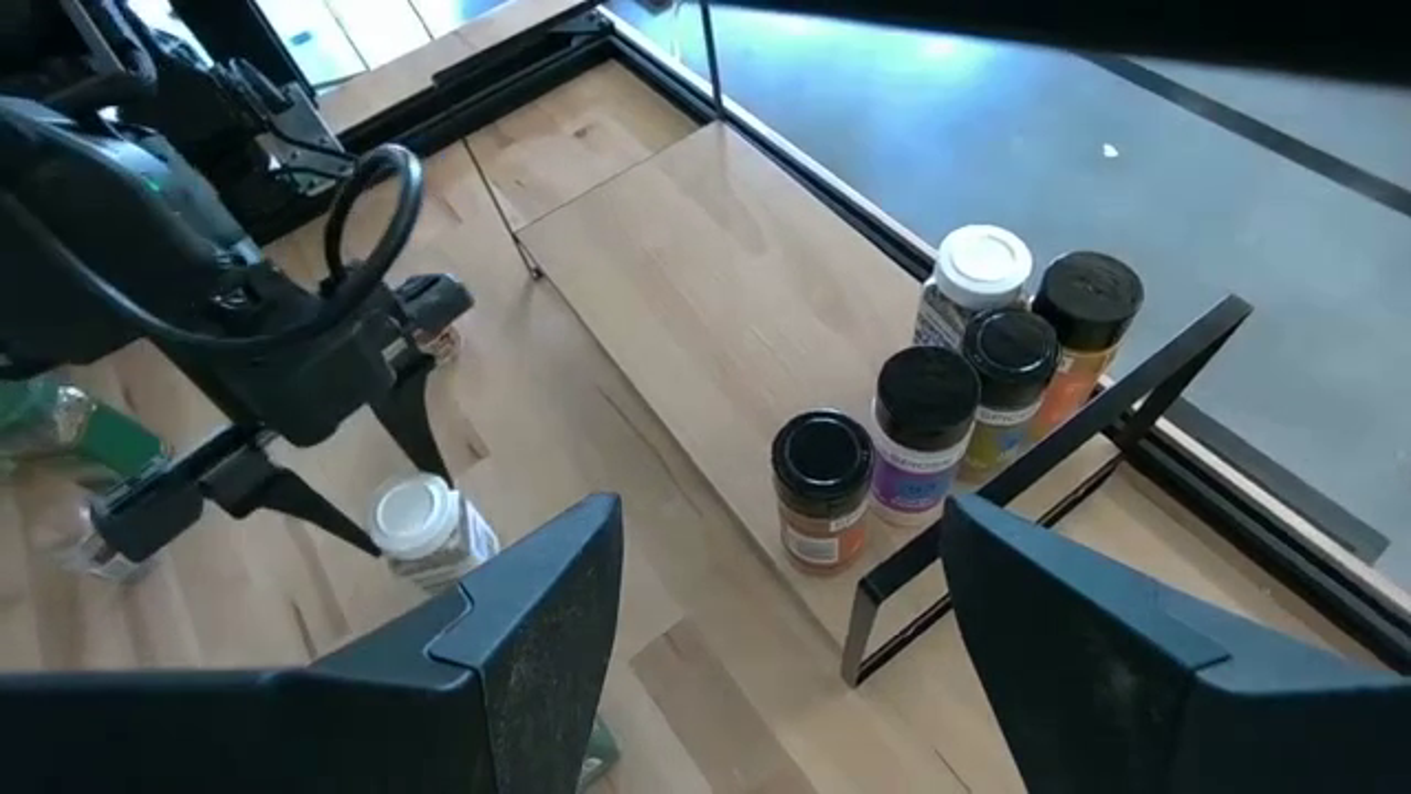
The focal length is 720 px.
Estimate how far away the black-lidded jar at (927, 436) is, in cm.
31.2
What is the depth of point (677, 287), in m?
0.511
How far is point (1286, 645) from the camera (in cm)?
6.2
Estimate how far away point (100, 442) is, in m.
0.482
